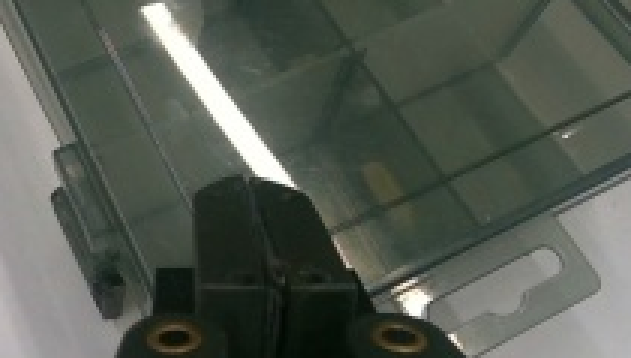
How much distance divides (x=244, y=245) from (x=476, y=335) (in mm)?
67

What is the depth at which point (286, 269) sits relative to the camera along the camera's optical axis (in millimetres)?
83

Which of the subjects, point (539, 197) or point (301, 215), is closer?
point (301, 215)

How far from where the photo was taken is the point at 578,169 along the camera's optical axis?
15.3 centimetres

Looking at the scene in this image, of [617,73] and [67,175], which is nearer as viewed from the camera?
[67,175]

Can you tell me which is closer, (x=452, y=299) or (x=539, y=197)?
(x=539, y=197)

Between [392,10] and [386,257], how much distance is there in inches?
4.19

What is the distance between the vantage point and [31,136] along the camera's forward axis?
0.170 meters

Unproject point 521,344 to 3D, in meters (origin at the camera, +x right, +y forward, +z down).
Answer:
(0.050, 0.174, 0.041)

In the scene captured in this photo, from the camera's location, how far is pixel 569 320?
18.0 centimetres

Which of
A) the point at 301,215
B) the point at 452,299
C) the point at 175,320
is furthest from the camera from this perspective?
the point at 452,299

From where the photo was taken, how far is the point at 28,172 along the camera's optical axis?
0.165 metres

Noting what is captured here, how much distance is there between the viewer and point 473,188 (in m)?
0.144

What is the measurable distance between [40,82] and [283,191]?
66 mm

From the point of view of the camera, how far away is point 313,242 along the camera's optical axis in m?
0.091

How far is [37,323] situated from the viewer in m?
0.149

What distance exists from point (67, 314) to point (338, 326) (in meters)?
0.096

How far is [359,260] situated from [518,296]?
76 mm

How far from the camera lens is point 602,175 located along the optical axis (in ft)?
0.498

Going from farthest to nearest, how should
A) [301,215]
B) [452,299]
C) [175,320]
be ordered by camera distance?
1. [452,299]
2. [301,215]
3. [175,320]

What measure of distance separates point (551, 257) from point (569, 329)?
1.9 centimetres

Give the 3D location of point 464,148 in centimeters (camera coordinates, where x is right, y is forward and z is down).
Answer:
(4.0, 19.5, -0.8)

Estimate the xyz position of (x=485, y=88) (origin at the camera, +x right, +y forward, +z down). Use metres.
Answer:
(0.048, 0.205, -0.026)
